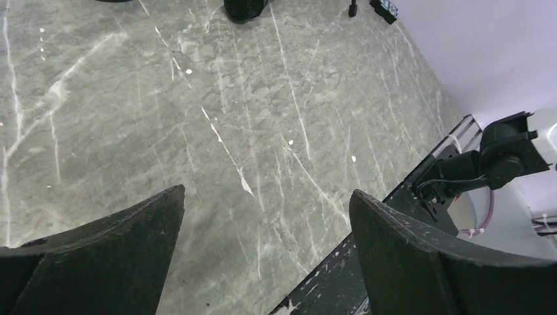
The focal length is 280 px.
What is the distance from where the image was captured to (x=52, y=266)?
6.3 cm

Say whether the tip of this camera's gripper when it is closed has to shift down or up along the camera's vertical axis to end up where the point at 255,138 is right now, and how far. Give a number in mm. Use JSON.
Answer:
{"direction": "up", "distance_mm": 41}

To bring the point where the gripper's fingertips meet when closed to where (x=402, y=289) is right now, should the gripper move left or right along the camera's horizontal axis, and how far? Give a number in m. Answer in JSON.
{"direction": "right", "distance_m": 0.044}

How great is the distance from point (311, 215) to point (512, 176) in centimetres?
30.2

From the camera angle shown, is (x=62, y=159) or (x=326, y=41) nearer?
(x=62, y=159)

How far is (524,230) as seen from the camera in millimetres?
615

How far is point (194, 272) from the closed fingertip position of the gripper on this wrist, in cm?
13.9

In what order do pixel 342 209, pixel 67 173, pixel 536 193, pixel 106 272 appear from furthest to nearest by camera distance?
pixel 536 193, pixel 342 209, pixel 67 173, pixel 106 272

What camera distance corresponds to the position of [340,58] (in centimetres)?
47.9

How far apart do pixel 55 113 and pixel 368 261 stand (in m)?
0.259

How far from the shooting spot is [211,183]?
27.9 cm

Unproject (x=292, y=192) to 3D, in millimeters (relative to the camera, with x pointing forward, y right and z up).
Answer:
(326, 17, -38)

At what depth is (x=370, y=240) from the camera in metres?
0.115

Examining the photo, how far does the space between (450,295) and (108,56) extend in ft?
1.036

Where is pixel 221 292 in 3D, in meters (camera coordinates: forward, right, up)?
(0.248, -0.050, -0.117)

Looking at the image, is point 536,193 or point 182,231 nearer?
point 182,231

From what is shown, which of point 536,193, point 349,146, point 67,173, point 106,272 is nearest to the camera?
point 106,272

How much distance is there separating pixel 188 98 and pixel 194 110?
1.4 cm

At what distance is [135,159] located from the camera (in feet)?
0.819

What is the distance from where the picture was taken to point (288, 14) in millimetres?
446

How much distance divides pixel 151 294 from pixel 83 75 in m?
0.227

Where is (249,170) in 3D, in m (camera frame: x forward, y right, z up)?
(0.306, -0.031, -0.013)

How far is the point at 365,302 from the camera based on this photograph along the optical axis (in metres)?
0.320

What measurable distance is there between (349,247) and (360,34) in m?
0.411

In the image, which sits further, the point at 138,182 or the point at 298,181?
the point at 298,181

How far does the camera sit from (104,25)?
278mm

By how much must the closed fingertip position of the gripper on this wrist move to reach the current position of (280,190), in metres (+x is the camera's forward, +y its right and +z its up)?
(0.169, 0.009, -0.018)
